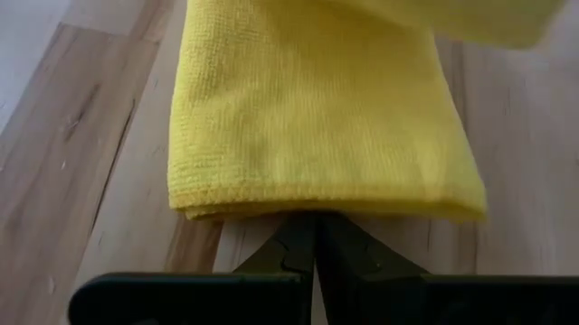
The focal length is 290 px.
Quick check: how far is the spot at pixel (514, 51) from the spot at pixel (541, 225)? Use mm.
Close to 86 millimetres.
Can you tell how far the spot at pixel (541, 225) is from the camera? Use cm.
Looks like 12.0 centimetres.
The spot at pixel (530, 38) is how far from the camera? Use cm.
Maybe 11.7 centimetres.
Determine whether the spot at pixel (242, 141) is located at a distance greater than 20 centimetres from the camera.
no
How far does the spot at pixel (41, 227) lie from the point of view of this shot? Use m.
About 0.102 metres.
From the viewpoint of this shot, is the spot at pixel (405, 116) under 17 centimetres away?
yes
